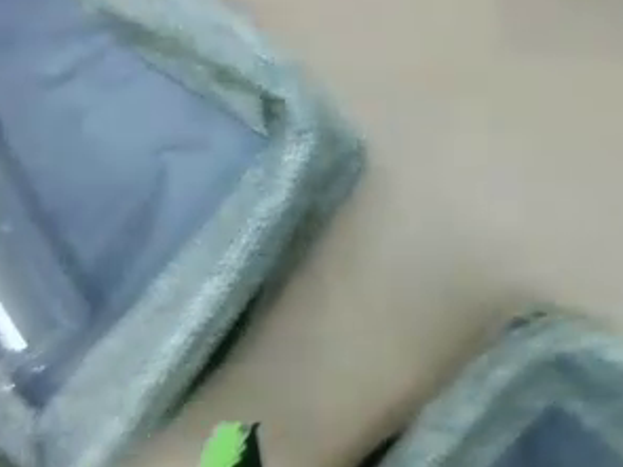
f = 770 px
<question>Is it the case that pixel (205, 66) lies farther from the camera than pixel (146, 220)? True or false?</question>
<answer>false</answer>
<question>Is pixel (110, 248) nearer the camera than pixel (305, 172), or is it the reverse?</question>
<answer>Pixel (305, 172) is closest.</answer>
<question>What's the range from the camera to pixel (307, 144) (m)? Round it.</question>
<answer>It's 0.22 meters away.</answer>
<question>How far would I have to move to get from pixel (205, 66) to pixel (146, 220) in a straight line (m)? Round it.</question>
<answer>It's about 0.09 meters.</answer>
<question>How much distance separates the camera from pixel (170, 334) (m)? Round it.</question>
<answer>Pixel (170, 334) sits about 0.23 meters away.</answer>
